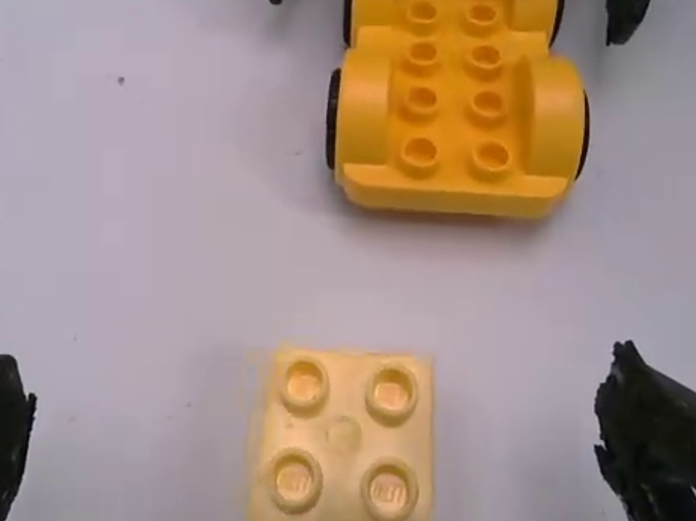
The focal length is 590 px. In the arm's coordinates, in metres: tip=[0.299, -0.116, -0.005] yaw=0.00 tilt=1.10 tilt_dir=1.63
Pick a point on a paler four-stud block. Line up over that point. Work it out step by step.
Paler four-stud block: at (343, 451)
Where the gripper would land: (318, 412)
Gap right in the picture: about 0.004 m
Gap up in the picture: about -0.006 m
Picture right, in the arm's axes = (cos(yaw), sin(yaw)) = (cos(0.00), sin(0.00)) = (1.000, 0.000)
Picture up, in the arm's axes = (-sin(yaw), cos(yaw)) = (0.000, 1.000)
Move = gap right * picture right + gap up * picture up = 0.004 * (1.000, 0.000) + (-0.006) * (0.000, 1.000) = (0.004, -0.006) m
New position = tip + move = (0.299, -0.116) + (0.004, -0.006) = (0.303, -0.122) m
Distance to move = sqrt(0.004^2 + (-0.006)^2) = 0.007 m
Lined up already (within 0.02 m)? 0.007 < 0.02, so yes
